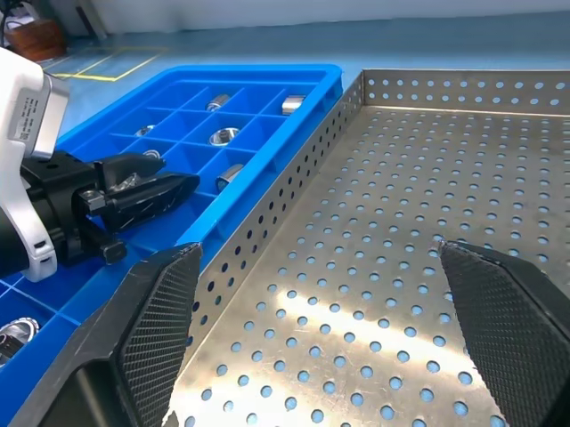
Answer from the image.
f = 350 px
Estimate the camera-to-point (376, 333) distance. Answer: 206 millimeters
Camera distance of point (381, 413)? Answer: 175 millimeters
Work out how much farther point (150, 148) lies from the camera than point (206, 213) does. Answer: 140 millimeters
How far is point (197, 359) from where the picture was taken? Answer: 213 millimeters
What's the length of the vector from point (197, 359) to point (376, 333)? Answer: 109 millimeters
